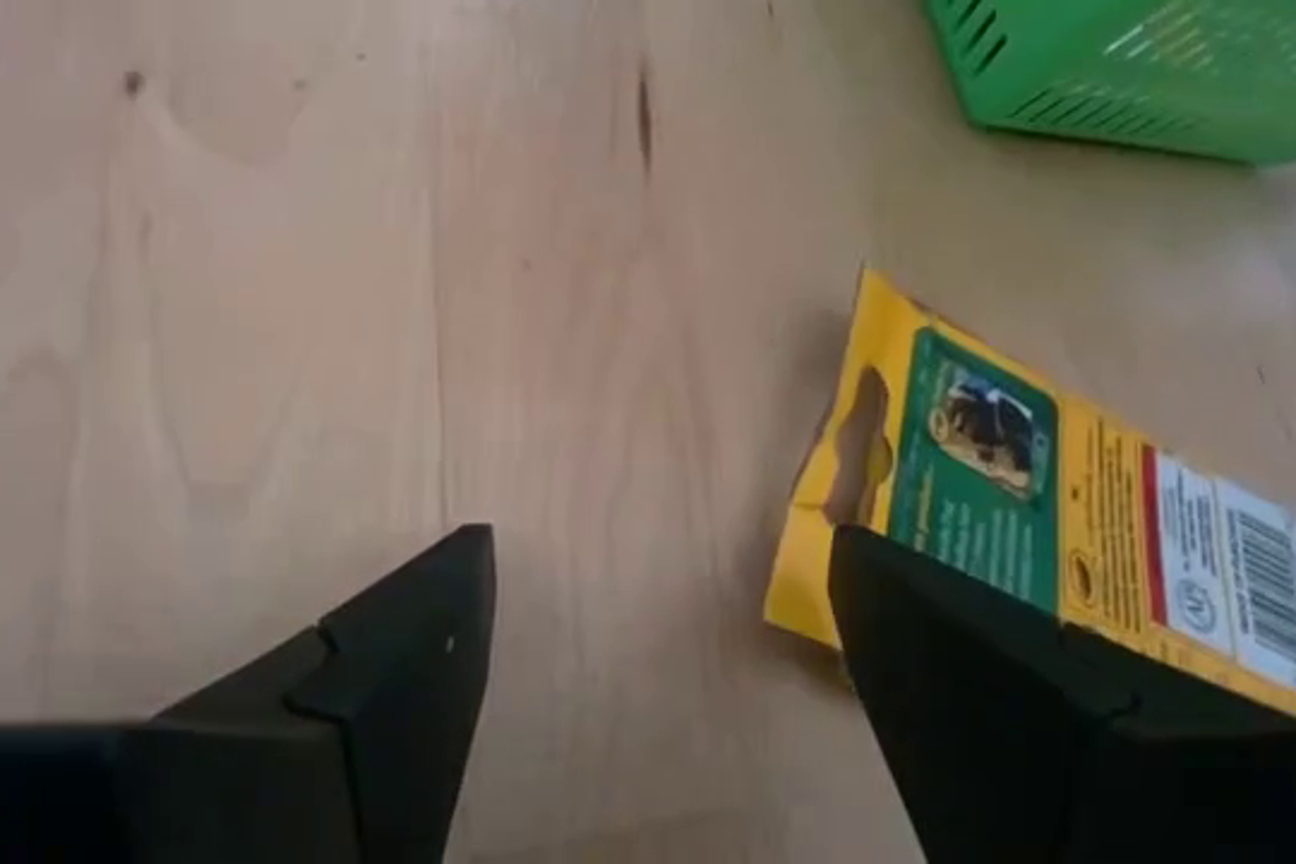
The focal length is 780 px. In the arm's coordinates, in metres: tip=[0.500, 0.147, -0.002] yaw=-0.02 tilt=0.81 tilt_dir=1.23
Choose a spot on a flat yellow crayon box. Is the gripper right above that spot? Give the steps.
Flat yellow crayon box: at (1059, 524)
Going straight down, the gripper lands at: (651, 573)
Error right in the picture ~ 0.079 m
Error up in the picture ~ 0.014 m
Picture right, in the arm's axes = (cos(yaw), sin(yaw)) = (cos(-0.02), sin(-0.02)) = (1.000, -0.020)
Picture up, in the arm's axes = (-sin(yaw), cos(yaw)) = (0.020, 1.000)
Move = error right * picture right + error up * picture up = 0.079 * (1.000, -0.020) + 0.014 * (0.020, 1.000) = (0.079, 0.012) m
Goal = tip + move = (0.500, 0.147) + (0.079, 0.012) = (0.579, 0.159) m
Length of the move = sqrt(0.079**2 + 0.012**2) = 0.080 m
Lined up (within 0.02 m)? 0.080 >= 0.02, so no
